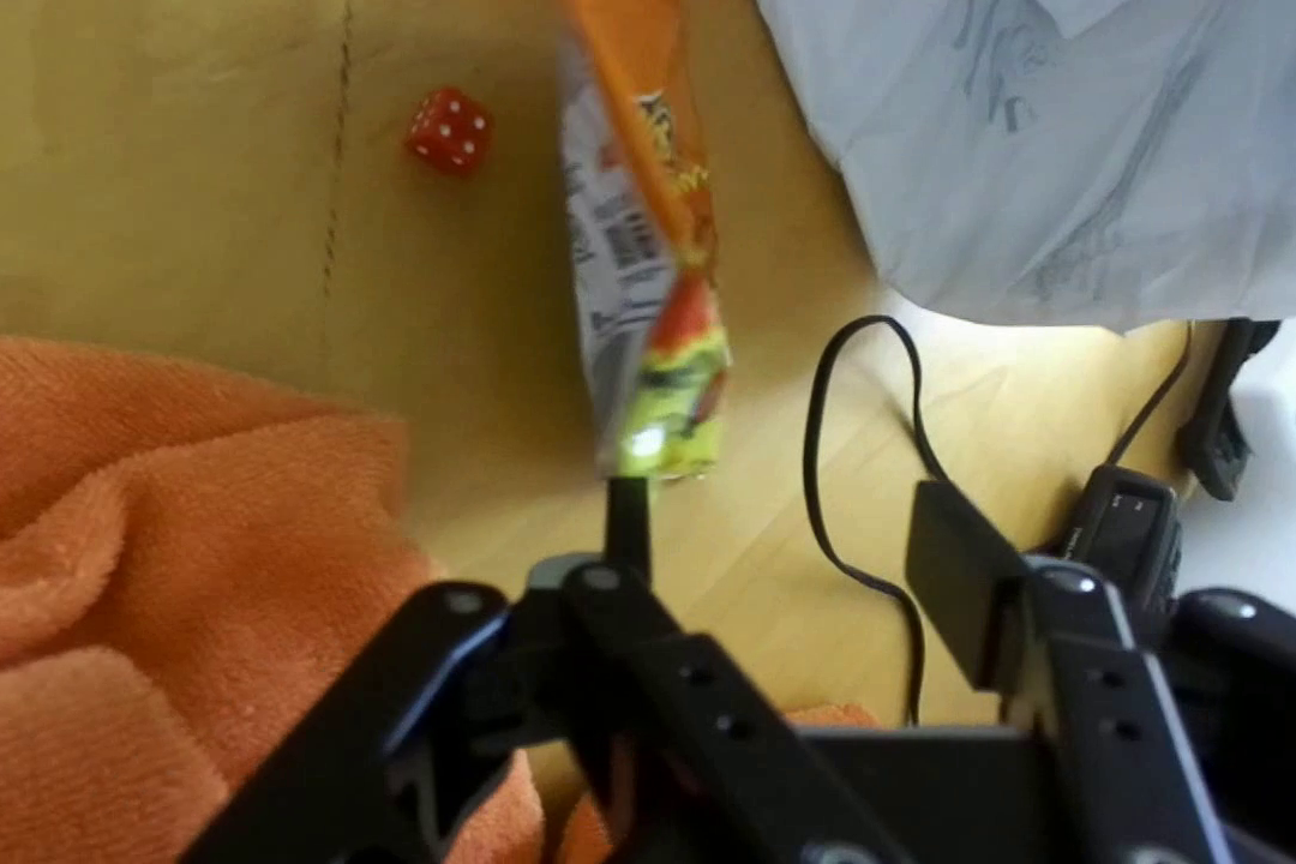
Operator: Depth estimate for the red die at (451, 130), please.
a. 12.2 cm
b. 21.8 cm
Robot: b
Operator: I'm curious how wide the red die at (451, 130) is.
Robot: 1.9 cm.
